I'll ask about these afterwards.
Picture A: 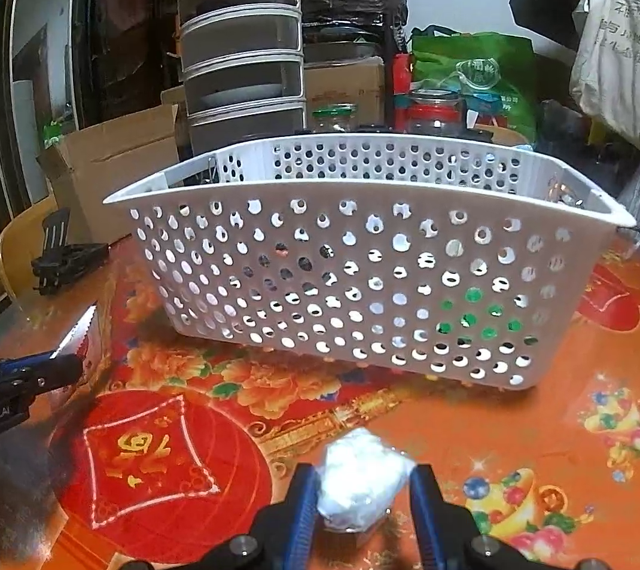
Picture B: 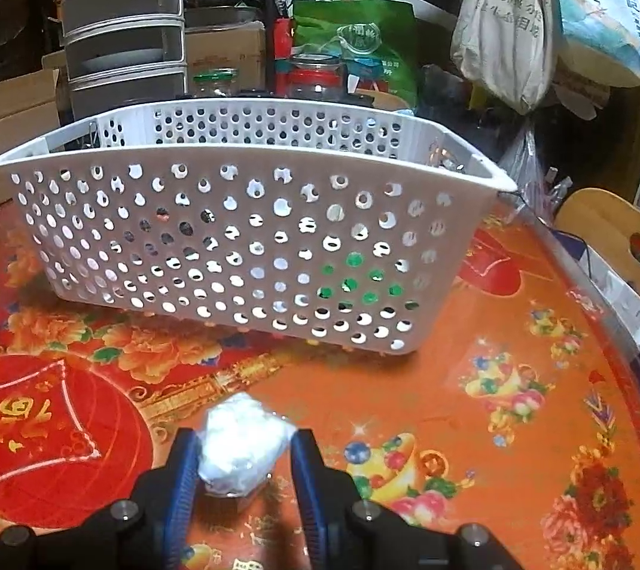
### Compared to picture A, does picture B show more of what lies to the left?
No

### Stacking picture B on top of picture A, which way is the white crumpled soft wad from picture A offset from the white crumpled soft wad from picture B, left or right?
Right

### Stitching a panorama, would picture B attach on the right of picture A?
Yes

